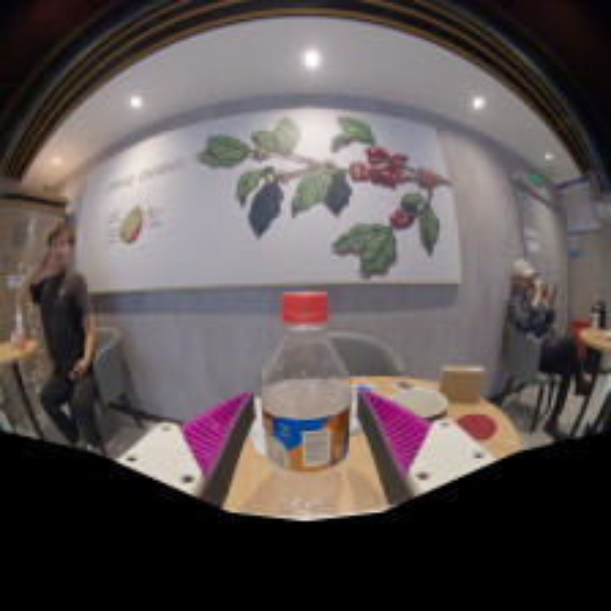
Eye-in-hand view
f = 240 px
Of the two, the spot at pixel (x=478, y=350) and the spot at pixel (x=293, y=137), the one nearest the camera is the spot at pixel (x=293, y=137).
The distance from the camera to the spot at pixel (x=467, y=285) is 1.36 metres.
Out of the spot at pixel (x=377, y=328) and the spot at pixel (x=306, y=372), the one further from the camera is the spot at pixel (x=377, y=328).
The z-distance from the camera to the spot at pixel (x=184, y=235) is 1.25 metres.
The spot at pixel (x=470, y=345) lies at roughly 1.40 metres from the camera.
